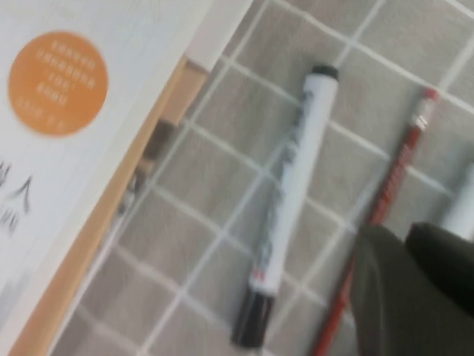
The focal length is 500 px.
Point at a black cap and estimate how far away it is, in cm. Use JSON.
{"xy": [253, 318], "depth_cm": 25.1}
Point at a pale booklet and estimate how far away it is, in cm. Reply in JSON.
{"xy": [64, 48], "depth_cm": 23.6}
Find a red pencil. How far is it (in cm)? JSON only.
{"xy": [384, 198], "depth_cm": 24.0}
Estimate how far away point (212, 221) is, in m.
0.26
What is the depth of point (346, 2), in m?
0.25
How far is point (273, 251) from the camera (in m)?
0.25
